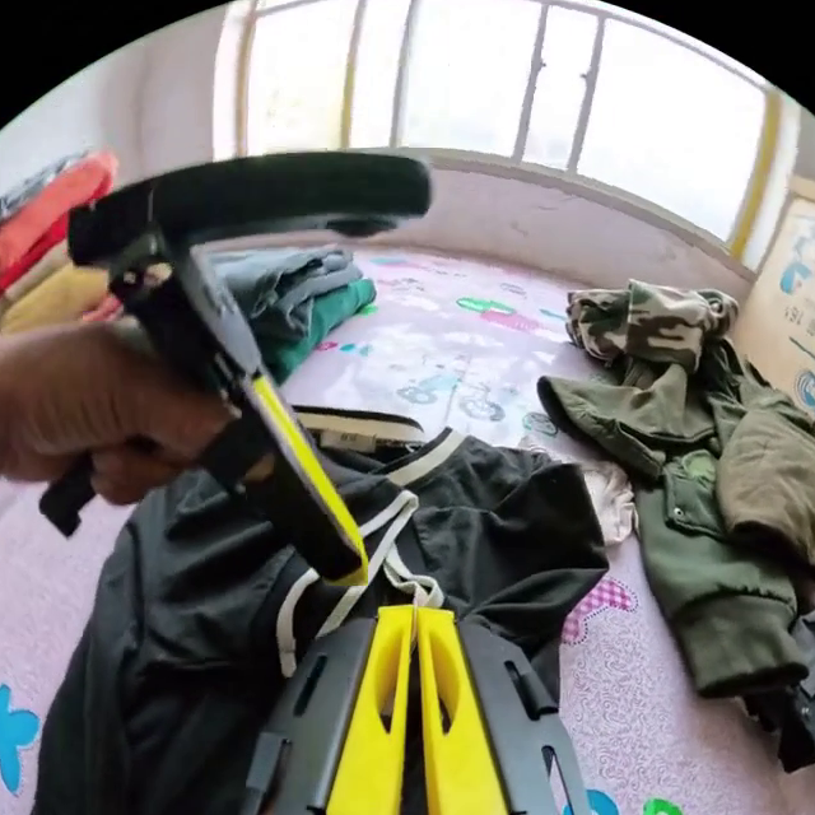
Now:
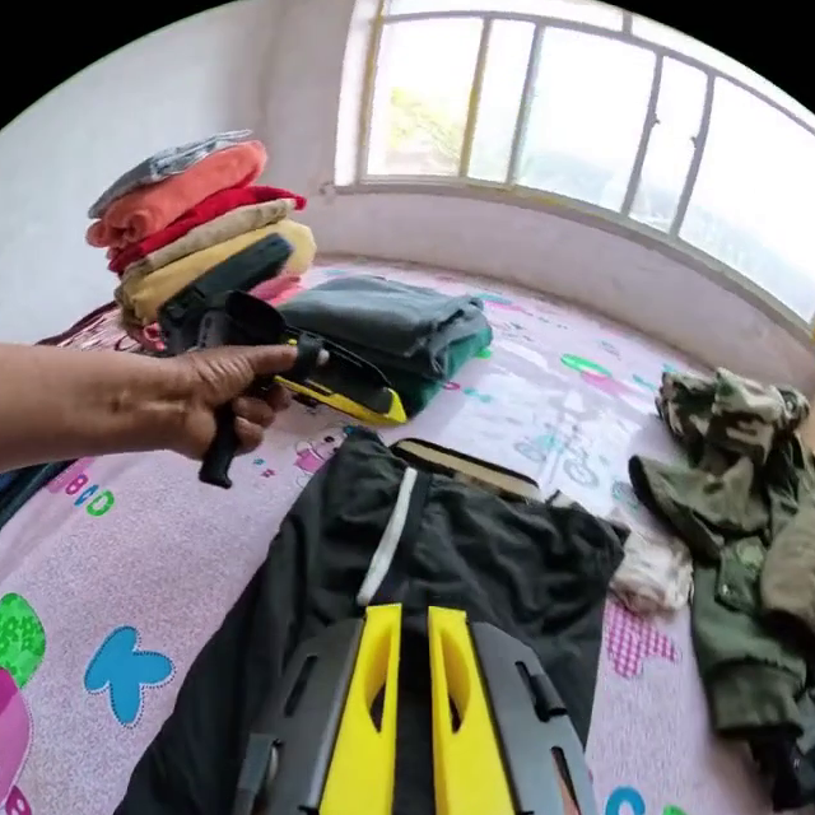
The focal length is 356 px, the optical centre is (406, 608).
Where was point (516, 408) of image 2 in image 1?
[402, 354]
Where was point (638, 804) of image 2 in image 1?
[608, 808]
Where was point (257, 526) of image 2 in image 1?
[105, 542]
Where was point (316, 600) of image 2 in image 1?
[152, 619]
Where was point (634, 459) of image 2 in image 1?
[542, 380]
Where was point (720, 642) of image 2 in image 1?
[682, 576]
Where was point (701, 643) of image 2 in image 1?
[658, 581]
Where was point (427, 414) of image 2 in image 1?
[299, 378]
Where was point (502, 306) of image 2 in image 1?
[394, 265]
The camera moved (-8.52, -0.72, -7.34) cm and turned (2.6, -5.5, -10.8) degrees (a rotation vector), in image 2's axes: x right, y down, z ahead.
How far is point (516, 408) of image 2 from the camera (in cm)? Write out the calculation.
Match in image 1: (402, 354)
Lens distortion: too large to triangulate
Estimated depth ≈ 57.3 cm
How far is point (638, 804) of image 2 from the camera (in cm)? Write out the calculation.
Match in image 1: (608, 808)
Lens distortion: too large to triangulate
Estimated depth ≈ 26.3 cm
